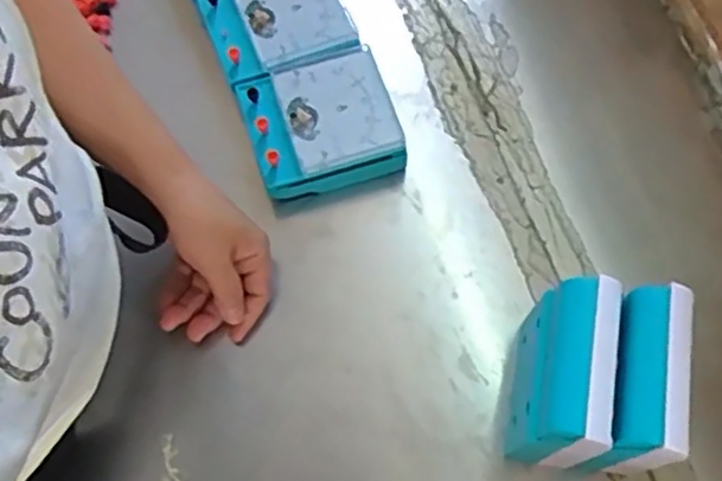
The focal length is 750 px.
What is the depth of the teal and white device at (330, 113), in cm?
60.3
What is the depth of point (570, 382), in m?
0.468
